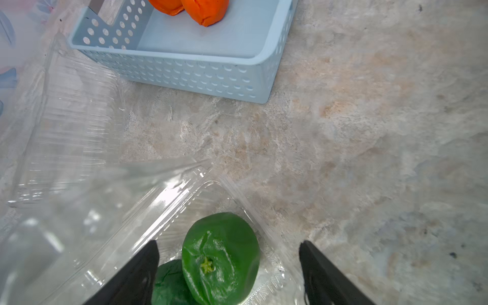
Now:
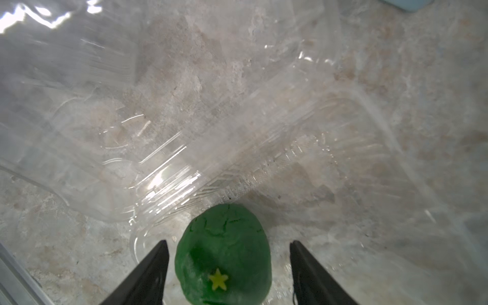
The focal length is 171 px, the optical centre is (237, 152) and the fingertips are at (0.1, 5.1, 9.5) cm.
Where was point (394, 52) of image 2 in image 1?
[264, 127]
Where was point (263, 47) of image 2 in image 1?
[190, 144]
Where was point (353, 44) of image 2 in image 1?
[240, 128]
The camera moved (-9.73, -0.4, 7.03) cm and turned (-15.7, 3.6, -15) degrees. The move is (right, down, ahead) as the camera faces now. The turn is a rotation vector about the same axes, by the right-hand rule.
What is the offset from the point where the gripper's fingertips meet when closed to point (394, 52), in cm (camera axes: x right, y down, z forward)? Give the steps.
Match in image 1: (264, 127)
Lens distortion: small
With the camera's turn undone = (264, 127) rotated by (15.7, -3.6, 15) degrees = (267, 84)
Parallax in x = 267 - 394 = -127 px
Pixels from centre = 267 - 237 = 30 px
Depth = (focal length × move right - pixels from centre × move ahead) / parallax = (171 × (-9.73) - 30 × 7.03) / (-127) = (-1663.83 - 210.9) / (-127) = -1874.73 / (-127) = 14.8 cm
Right of the camera ≈ 13.6 cm
Down from the camera ≈ -8.2 cm
From the fingertips = (right, down, depth) - fingertips = (13.6, -8.2, 14.8) - (0.1, 5.1, 9.5) = (13.5, -13.3, 5.3) cm
Between the fingers? no
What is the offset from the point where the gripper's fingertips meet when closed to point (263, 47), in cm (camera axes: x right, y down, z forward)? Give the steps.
Match in image 1: (190, 144)
Lens distortion: small
With the camera's turn undone = (190, 144) rotated by (15.7, -3.6, 15) degrees = (185, 80)
Parallax in x = 185 - 263 = -78 px
Pixels from centre = 185 - 237 = -52 px
Depth = (focal length × move right - pixels from centre × move ahead) / parallax = (171 × (-9.73) - (-52) × 7.03) / (-78) = (-1663.83 - (-365.56)) / (-78) = -1298.27 / (-78) = 16.6 cm
Right of the camera ≈ 2.5 cm
Down from the camera ≈ -9.6 cm
From the fingertips = (right, down, depth) - fingertips = (2.5, -9.6, 16.6) - (0.1, 5.1, 9.5) = (2.4, -14.7, 7.1) cm
Between the fingers? no
